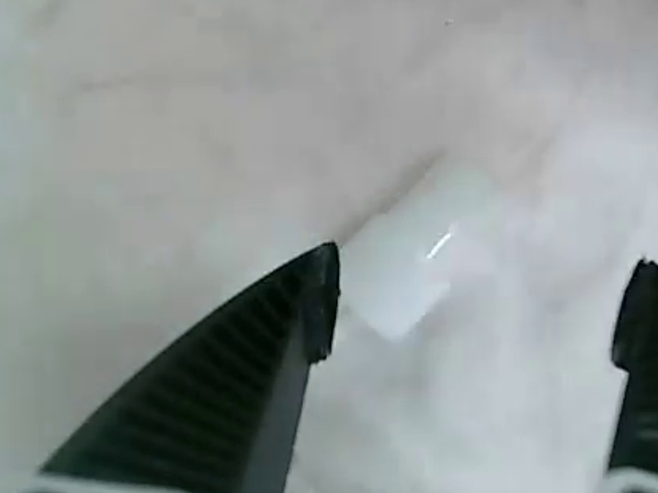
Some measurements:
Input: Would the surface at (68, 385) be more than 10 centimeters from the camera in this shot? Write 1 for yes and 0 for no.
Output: 1
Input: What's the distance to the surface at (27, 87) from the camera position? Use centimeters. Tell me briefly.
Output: I'd say 20.5 centimeters.
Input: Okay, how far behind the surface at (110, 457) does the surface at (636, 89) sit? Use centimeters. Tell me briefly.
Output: 8.5 centimeters.
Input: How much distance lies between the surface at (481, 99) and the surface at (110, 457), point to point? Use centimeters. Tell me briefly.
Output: They're about 12.8 centimeters apart.
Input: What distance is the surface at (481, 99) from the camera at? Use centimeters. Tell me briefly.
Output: Somewhere near 18.0 centimeters.
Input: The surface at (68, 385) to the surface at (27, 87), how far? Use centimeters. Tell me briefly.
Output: Around 8.5 centimeters.
